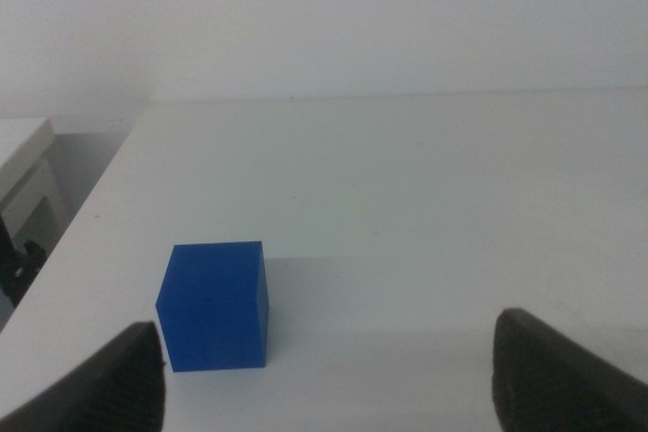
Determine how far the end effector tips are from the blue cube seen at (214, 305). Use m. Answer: 0.159
